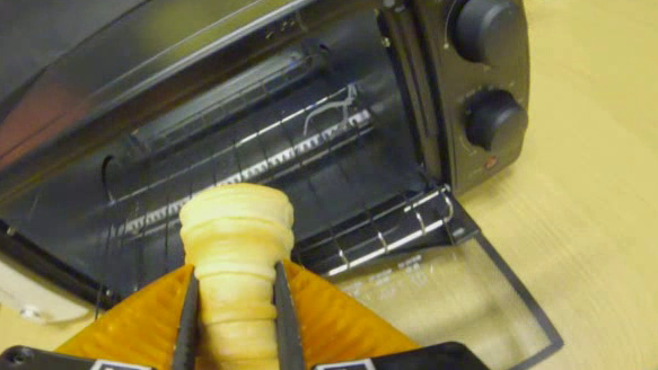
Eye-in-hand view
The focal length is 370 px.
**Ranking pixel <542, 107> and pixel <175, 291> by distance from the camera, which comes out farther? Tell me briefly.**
That's pixel <542, 107>.

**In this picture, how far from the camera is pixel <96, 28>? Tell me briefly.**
Pixel <96, 28> sits about 16.0 inches away.

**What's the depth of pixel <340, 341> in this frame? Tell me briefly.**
I'd estimate 3.9 inches.

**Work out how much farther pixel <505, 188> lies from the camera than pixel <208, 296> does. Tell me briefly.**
Pixel <505, 188> is farther by 4.7 inches.

